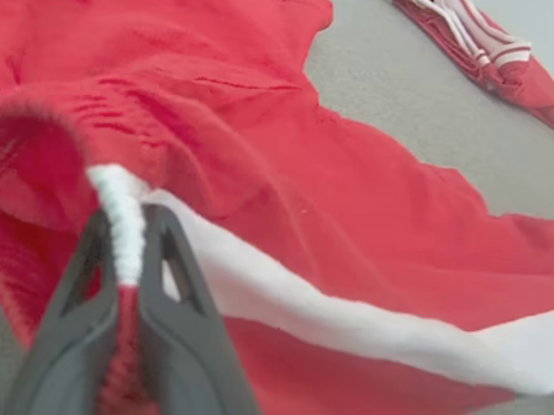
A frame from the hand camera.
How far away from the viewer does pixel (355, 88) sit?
Pixel (355, 88) appears at a camera distance of 0.402 m.
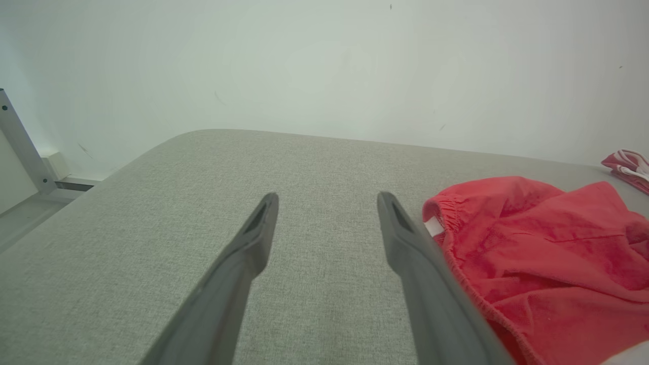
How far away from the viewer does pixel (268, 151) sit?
Pixel (268, 151) appears at a camera distance of 0.408 m.
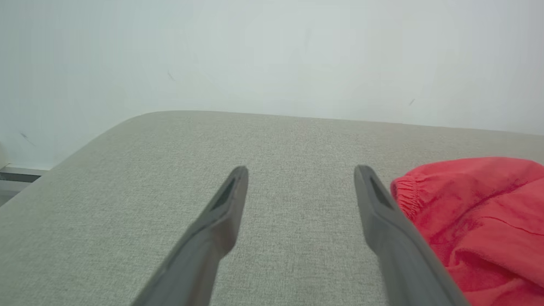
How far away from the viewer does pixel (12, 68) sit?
Pixel (12, 68) appears at a camera distance of 0.697 m.
